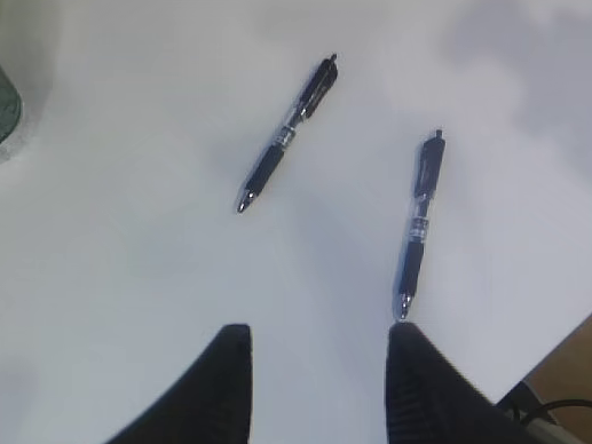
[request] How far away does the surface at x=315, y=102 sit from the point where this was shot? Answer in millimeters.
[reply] 415
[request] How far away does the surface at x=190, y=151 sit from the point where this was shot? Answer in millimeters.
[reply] 398
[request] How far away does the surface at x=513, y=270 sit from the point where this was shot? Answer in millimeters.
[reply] 404
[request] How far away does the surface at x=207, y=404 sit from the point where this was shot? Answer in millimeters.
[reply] 86
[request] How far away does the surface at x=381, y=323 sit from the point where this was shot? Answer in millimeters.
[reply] 380
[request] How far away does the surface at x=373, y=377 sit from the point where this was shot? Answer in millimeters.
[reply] 369
